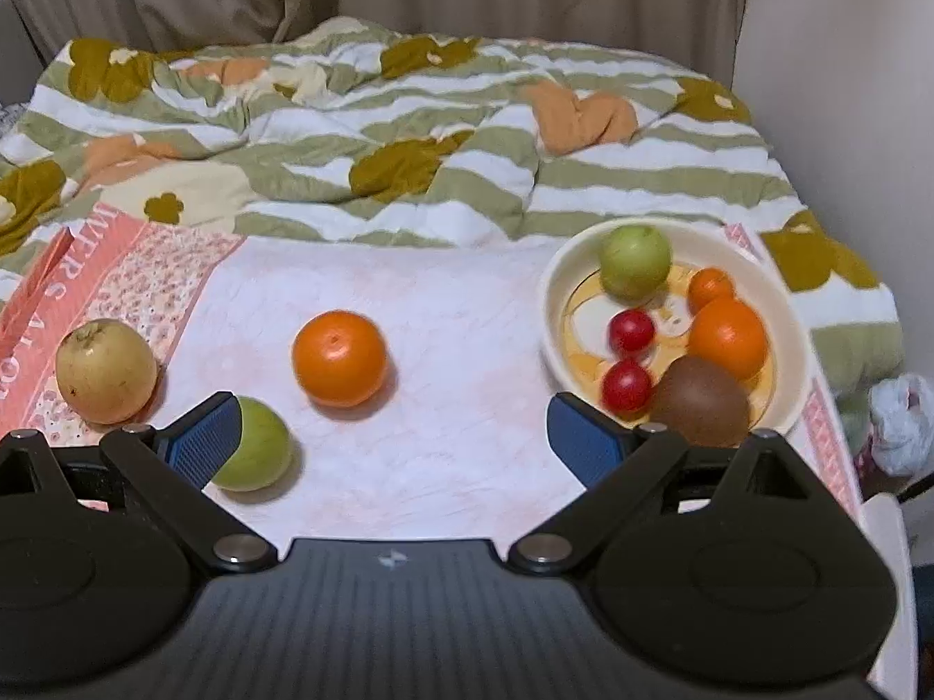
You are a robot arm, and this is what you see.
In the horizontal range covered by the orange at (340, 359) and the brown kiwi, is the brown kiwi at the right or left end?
Right

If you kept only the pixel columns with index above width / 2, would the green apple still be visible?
Yes

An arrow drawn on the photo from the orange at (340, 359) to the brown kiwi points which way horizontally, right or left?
Right

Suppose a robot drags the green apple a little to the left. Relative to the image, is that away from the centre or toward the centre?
Toward the centre

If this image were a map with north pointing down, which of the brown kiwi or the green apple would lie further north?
The brown kiwi

